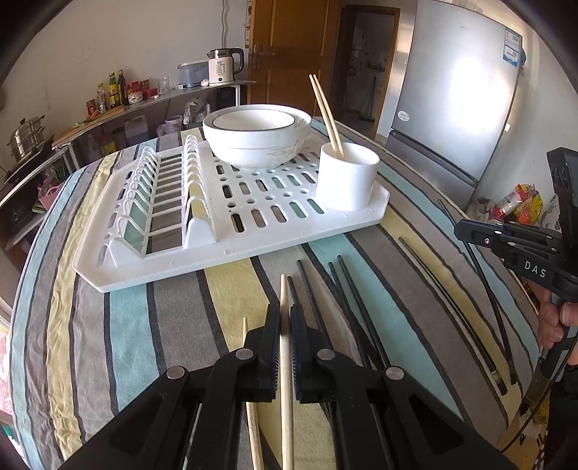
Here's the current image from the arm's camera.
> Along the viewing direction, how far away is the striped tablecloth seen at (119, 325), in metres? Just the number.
0.147
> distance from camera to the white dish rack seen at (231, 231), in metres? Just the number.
0.217
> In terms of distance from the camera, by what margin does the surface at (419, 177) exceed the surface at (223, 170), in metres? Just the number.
0.062
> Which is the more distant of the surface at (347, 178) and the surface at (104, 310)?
surface at (347, 178)
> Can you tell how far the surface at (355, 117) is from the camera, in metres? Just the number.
2.998
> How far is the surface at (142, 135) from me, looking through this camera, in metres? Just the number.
1.067
